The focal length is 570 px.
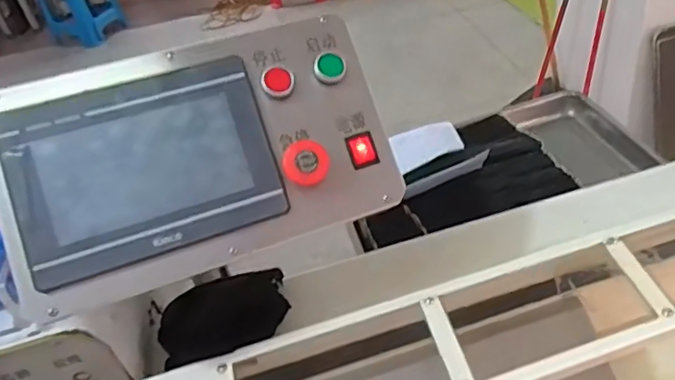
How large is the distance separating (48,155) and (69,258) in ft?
0.281

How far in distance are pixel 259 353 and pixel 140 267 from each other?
6.84 inches

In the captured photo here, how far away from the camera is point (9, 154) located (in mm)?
489

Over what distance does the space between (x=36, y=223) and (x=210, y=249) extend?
0.134 metres

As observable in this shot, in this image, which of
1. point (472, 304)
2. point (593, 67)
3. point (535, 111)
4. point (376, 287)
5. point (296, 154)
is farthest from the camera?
point (593, 67)

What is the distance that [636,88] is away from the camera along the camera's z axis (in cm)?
191.2

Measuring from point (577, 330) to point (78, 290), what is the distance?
0.523m

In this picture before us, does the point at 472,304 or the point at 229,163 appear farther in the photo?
the point at 472,304

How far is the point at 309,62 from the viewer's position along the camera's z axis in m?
0.546

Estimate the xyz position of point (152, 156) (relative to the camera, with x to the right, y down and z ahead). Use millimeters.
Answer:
(-155, -29, 507)

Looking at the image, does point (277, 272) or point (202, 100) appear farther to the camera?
point (277, 272)

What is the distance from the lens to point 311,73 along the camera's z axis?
547 mm

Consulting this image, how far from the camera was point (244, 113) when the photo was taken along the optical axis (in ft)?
1.691

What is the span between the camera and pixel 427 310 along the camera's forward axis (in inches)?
23.82

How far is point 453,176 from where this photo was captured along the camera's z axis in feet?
3.215

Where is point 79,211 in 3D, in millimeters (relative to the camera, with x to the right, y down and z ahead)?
(-205, 16, 490)

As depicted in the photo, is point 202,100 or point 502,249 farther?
point 502,249

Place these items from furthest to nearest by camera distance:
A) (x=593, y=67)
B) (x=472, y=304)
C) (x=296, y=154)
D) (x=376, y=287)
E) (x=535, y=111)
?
(x=593, y=67), (x=535, y=111), (x=376, y=287), (x=472, y=304), (x=296, y=154)

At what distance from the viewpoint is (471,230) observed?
0.722m

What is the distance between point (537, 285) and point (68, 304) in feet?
1.496

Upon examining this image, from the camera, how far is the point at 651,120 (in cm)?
194.6

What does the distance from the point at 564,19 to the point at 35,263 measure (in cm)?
214.5

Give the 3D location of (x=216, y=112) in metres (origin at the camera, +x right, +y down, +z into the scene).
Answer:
(-0.103, -0.068, 0.513)
